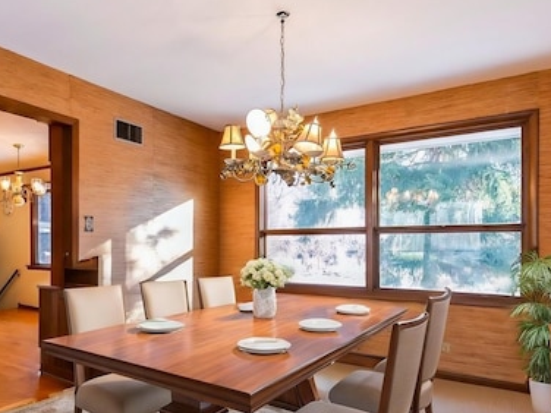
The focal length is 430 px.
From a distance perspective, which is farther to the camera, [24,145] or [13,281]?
[13,281]

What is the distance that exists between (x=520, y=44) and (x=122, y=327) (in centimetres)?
354

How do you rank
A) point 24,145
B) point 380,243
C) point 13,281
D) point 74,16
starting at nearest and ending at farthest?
point 74,16, point 380,243, point 24,145, point 13,281

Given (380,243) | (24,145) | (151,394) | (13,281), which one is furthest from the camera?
(13,281)

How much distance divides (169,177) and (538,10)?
3.43 metres

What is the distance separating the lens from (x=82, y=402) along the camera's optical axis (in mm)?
2142

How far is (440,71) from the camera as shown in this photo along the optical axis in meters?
4.12

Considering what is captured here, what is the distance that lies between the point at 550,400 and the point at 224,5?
142 inches

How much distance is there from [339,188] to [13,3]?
361 cm

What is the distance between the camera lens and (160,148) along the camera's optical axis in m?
4.74

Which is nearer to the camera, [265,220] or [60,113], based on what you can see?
[60,113]

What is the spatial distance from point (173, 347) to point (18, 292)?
23.0ft

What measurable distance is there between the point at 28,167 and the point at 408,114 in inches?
245

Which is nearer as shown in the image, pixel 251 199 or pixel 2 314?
pixel 251 199

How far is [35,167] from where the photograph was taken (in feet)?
23.3

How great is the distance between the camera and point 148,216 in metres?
4.53

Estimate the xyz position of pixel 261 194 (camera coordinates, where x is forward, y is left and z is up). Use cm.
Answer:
(550, 20, 14)

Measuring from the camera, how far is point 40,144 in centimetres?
596

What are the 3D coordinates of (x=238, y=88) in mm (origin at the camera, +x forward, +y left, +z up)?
(4268, 388, 1128)

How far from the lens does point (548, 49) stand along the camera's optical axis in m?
3.80

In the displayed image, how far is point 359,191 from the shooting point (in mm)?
4994

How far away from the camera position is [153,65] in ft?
11.9

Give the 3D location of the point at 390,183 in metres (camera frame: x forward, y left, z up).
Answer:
(4.86, -1.18, 0.22)
